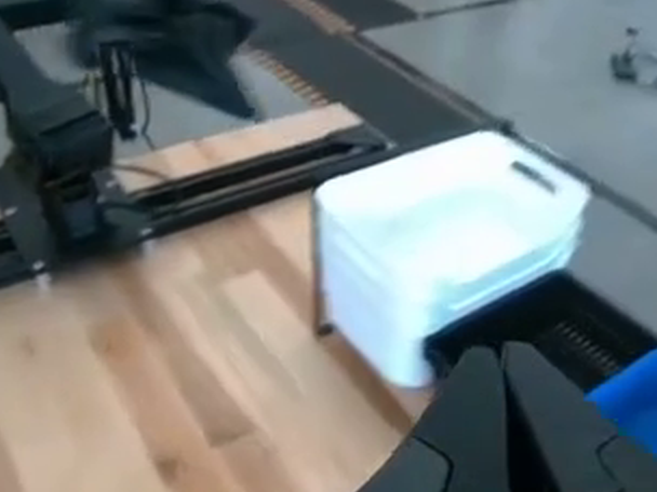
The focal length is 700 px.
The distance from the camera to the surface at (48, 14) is 102.0 cm.
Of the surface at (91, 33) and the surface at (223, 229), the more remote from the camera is the surface at (223, 229).
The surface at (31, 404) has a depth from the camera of 61.8 cm.
